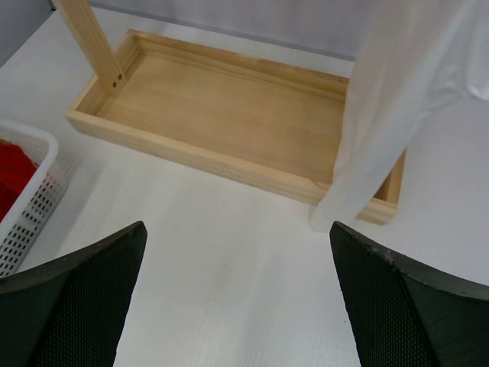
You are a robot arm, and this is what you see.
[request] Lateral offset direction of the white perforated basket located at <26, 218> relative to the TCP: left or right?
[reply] left
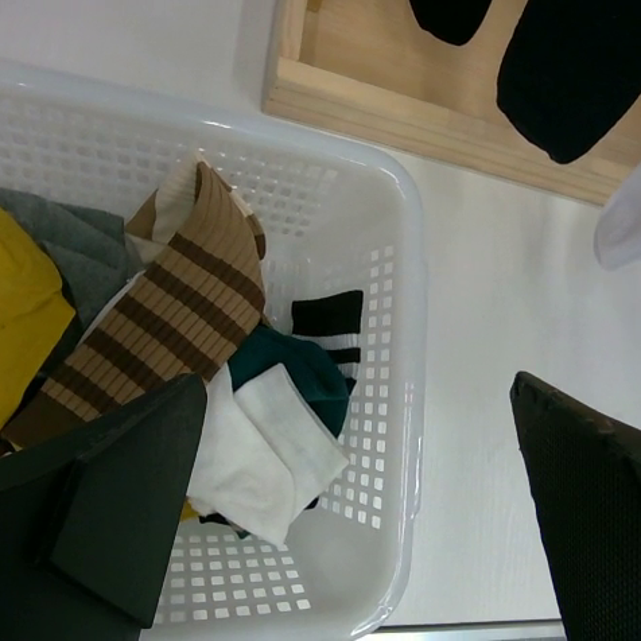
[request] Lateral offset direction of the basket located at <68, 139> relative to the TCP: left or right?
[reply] left
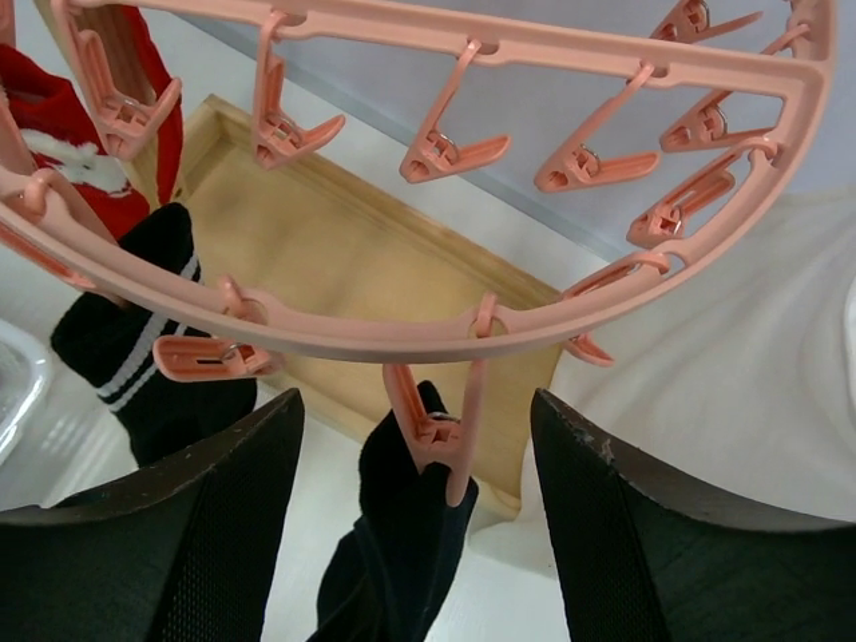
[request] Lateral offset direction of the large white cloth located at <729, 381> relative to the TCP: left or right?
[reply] right
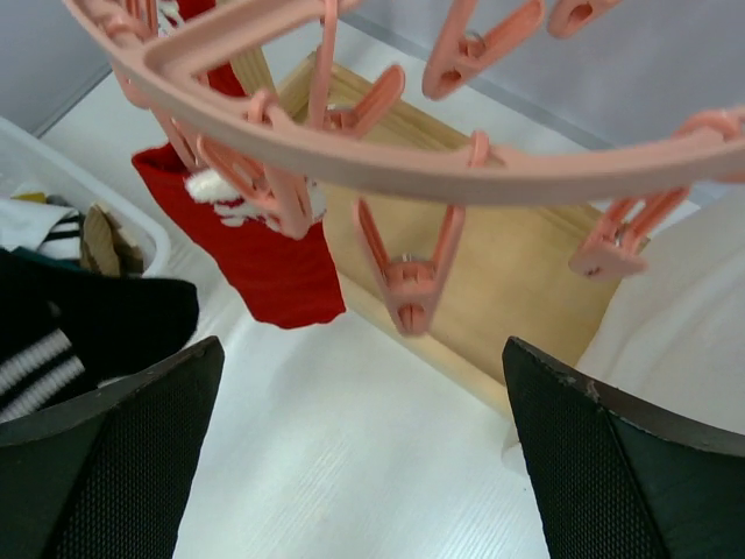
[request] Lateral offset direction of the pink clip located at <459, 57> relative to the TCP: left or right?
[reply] right
